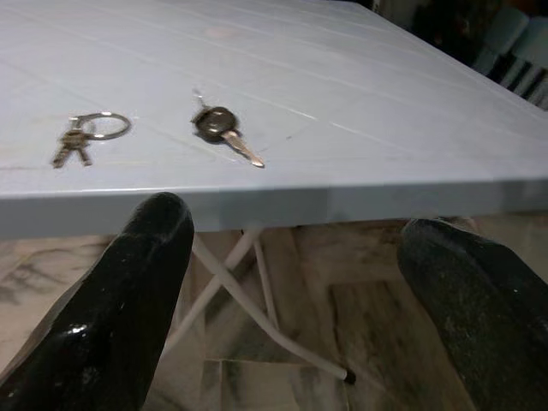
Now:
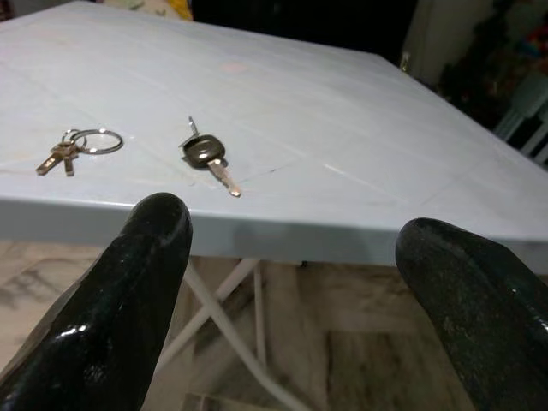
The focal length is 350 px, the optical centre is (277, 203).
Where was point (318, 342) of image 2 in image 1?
[322, 297]
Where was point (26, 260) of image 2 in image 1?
[18, 254]
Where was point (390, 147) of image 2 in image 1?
[393, 101]
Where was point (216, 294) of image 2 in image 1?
[225, 264]
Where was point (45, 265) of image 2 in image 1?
[40, 258]
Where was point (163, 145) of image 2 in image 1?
[171, 122]
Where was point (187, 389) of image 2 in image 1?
[204, 356]
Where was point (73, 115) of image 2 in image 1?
[71, 99]
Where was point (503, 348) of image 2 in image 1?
on the gripper
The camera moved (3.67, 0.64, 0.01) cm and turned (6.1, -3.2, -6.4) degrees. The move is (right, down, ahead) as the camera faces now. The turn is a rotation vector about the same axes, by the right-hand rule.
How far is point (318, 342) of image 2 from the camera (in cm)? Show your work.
In image 1: (322, 297)
Lens distortion: small
Corrected for the turn = (322, 297) rotated by (-6.1, 3.2, 6.4) degrees = (331, 345)
Shift in x = 331 - 318 = 13 px
Pixels from centre = 331 - 277 = 54 px
Depth = (focal length × move right - pixels from centre × move ahead) / shift = (350 × 3.67 - 54 × 0.01) / 13 = (1284.5 - 0.54) / 13 = 1283.96 / 13 = 98.8 cm
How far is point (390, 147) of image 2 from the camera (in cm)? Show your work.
In image 1: (393, 101)
Lens distortion: small
Corrected for the turn = (393, 101) rotated by (-6.1, 3.2, 6.4) degrees = (421, 153)
Shift in x = 421 - 390 = 31 px
Pixels from centre = 421 - 277 = 144 px
Depth = (focal length × move right - pixels from centre × move ahead) / shift = (350 × 3.67 - 144 × 0.01) / 31 = (1284.5 - 1.44) / 31 = 1283.06 / 31 = 41.4 cm
